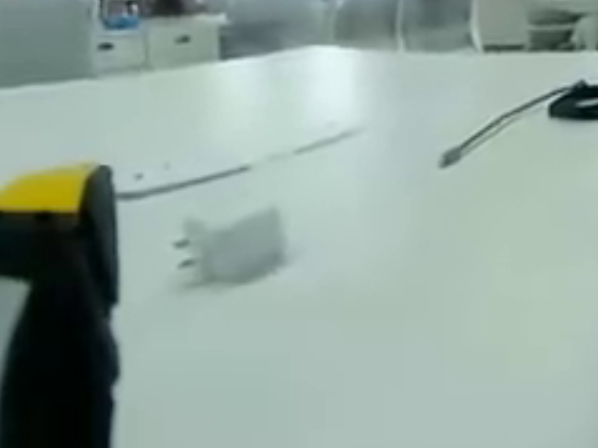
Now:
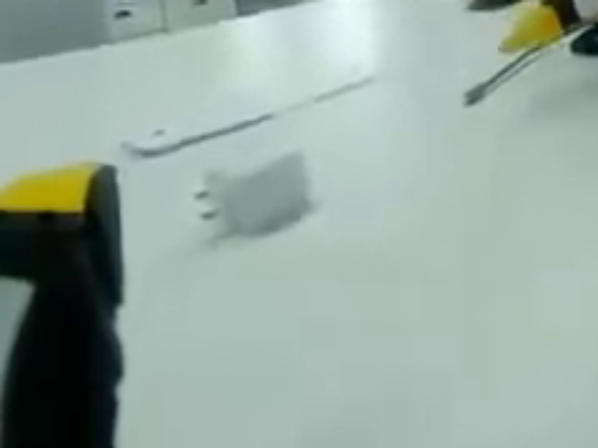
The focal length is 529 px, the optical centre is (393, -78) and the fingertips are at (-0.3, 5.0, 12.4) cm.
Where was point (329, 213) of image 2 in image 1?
[308, 263]
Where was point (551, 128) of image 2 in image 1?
[531, 186]
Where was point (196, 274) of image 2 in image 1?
[177, 316]
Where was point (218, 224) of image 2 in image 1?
[197, 271]
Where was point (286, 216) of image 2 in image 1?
[264, 267]
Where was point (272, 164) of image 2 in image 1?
[249, 218]
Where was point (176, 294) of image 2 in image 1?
[159, 332]
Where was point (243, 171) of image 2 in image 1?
[222, 222]
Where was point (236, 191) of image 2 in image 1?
[215, 241]
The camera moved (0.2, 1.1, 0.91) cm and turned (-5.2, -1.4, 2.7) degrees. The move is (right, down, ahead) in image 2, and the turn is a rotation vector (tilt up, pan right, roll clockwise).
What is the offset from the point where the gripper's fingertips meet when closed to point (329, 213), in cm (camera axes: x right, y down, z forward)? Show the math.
Same point in image 1: (308, 263)
Lens distortion: too large to triangulate
Depth by eye ≈ 25.1 cm
Right of the camera ≈ -3.5 cm
Down from the camera ≈ 15.7 cm
Offset = (right, down, depth) − fingertips = (-3.5, 15.7, 25.1) − (-0.3, 5.0, 12.4) = (-3.2, 10.7, 12.7) cm
Would closing now pinch that exact spot? no
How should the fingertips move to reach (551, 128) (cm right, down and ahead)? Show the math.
Same point in image 1: (531, 186)
Lens distortion: too large to triangulate
Depth by eye ≈ 32.8 cm
Right of the camera ≈ 10.7 cm
Down from the camera ≈ 14.0 cm
Offset = (right, down, depth) − fingertips = (10.7, 14.0, 32.8) − (-0.3, 5.0, 12.4) = (11.0, 9.0, 20.4) cm
Would closing now pinch that exact spot? no
